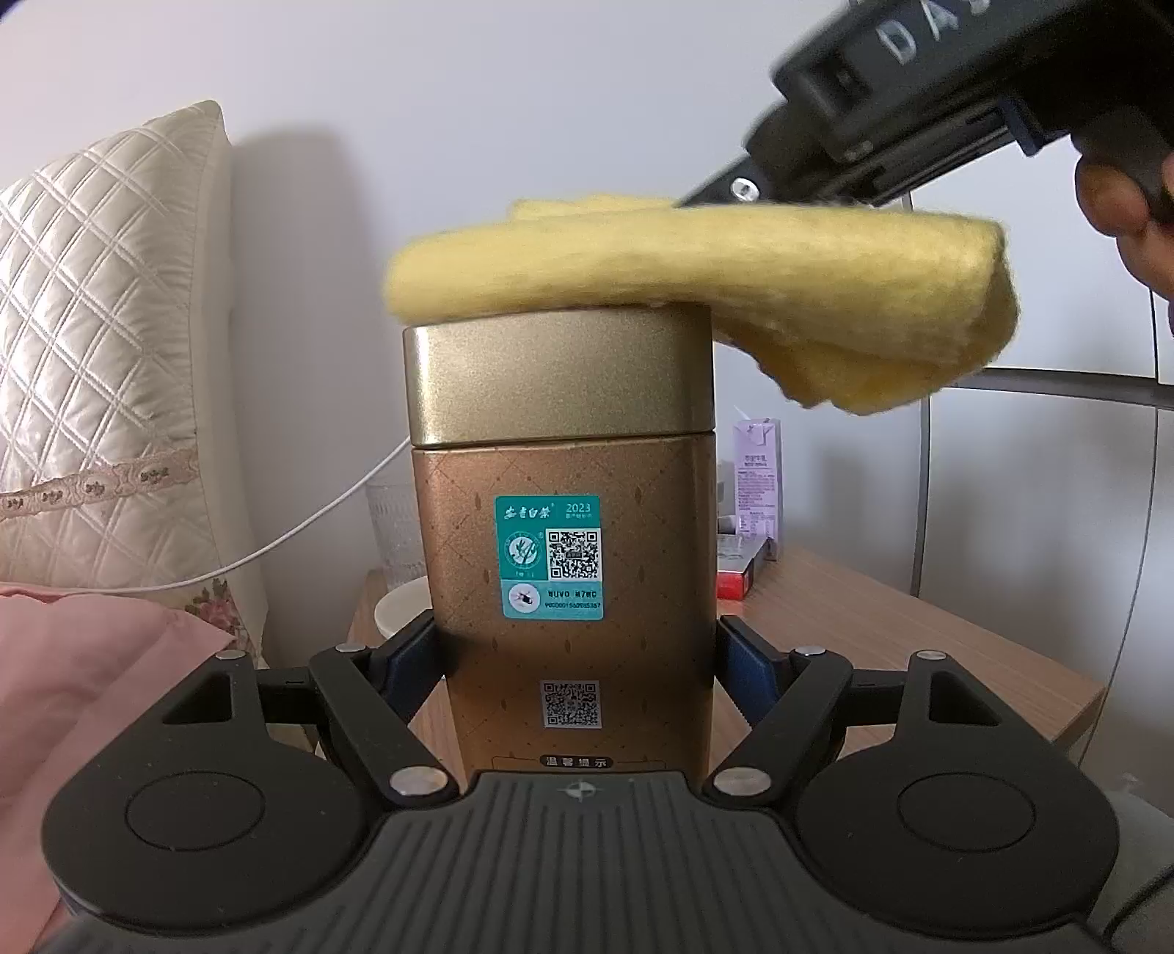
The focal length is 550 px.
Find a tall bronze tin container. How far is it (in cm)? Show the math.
Location: (564, 558)
Edges: (425, 552), (714, 540)
Apparent span = sqrt((714 - 425)**2 + (552 - 540)**2) = 289 px
Real span ~ 6.1 cm
Depth = focal length * real span / apparent span = 550 * 6.1 / 289 = 11.6 cm
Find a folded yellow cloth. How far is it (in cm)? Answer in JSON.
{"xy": [689, 279], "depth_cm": 9.4}
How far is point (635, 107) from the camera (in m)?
0.61
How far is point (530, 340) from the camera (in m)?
0.10
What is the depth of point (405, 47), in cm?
49.6
